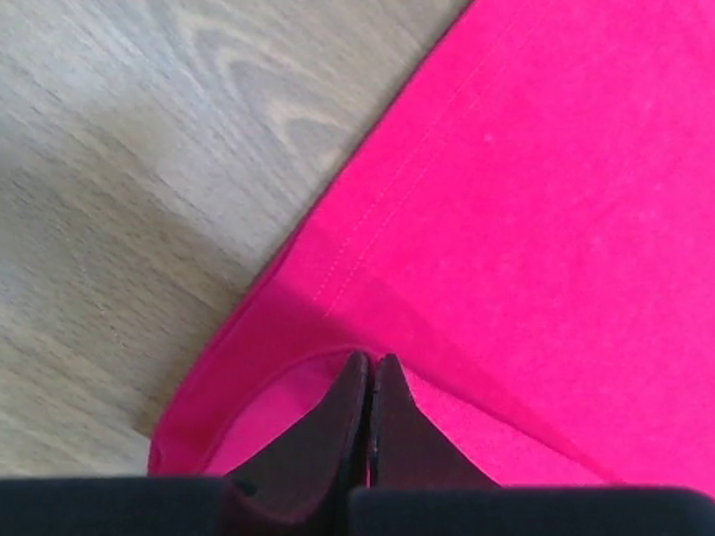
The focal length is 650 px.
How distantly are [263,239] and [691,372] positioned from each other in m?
0.19

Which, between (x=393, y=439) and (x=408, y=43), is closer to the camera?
(x=393, y=439)

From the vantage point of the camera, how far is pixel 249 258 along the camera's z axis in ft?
0.63

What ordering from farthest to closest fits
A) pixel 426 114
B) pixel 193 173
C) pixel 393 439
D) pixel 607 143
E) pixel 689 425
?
pixel 689 425 > pixel 607 143 > pixel 426 114 > pixel 193 173 > pixel 393 439

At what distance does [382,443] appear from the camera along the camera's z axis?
0.09 metres

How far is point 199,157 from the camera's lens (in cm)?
18.2

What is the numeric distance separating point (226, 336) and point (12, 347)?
0.182 feet

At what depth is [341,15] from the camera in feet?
0.62

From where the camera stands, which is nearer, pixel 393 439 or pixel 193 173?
pixel 393 439

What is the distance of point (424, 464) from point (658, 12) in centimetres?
21.3

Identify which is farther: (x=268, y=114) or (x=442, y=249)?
(x=442, y=249)

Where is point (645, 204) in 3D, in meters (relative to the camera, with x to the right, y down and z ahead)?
(0.110, -0.024, 0.240)

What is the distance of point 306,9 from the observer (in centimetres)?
18.6

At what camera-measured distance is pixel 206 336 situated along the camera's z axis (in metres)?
0.19

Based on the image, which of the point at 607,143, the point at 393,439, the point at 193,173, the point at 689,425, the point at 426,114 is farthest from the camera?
the point at 689,425

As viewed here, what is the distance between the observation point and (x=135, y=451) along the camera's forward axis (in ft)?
0.62

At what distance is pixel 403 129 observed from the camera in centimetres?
20.1

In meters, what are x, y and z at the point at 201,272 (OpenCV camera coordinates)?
(-0.044, 0.001, 0.188)

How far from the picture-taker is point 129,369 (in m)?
0.18

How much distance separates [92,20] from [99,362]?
9.0cm

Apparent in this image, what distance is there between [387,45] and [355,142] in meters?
0.03

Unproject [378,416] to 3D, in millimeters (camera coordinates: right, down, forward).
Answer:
(3, 24, 101)

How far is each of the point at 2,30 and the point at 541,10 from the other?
157 millimetres
